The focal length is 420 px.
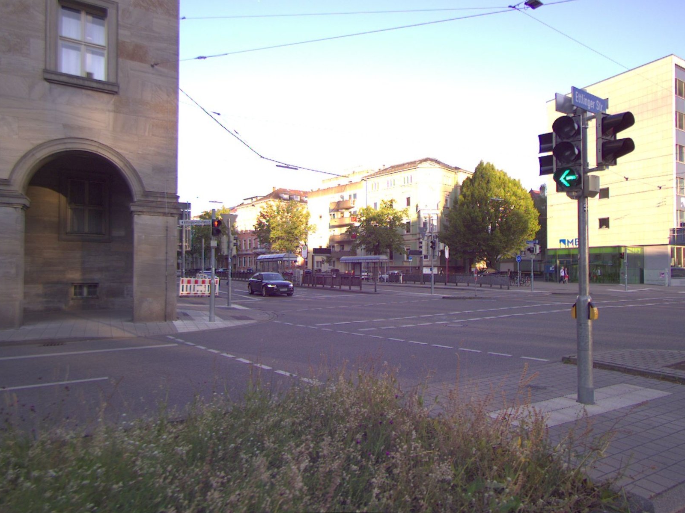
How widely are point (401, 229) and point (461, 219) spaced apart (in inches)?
433

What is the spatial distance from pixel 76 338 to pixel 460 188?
51.9 m

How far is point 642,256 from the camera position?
44802 millimetres

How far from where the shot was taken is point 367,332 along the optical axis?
10.4 metres

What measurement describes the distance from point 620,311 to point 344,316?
9423mm

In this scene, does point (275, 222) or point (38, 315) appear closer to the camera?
point (38, 315)

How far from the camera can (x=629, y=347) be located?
7.36m

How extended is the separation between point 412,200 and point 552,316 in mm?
50483

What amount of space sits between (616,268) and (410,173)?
95.6 ft

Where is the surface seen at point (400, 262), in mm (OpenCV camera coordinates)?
(8866, 867, 63987)

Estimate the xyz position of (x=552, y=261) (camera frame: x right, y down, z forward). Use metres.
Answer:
(24.36, 0.58, 48.66)

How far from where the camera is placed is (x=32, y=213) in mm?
14235

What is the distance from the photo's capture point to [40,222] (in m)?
14.3

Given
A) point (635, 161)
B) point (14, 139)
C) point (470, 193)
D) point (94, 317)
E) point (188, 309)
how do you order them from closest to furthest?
point (14, 139) → point (94, 317) → point (188, 309) → point (635, 161) → point (470, 193)

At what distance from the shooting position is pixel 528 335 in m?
9.67

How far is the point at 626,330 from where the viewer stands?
33.2 feet

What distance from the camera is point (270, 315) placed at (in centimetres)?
1515

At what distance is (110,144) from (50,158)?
3849 mm

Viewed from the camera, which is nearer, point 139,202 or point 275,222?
point 139,202

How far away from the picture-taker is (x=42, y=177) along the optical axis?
14374 millimetres

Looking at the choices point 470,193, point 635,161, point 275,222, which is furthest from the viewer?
point 275,222

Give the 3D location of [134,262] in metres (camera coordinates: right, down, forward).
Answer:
(-6.19, 0.18, 12.63)

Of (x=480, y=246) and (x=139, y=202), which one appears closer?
(x=139, y=202)
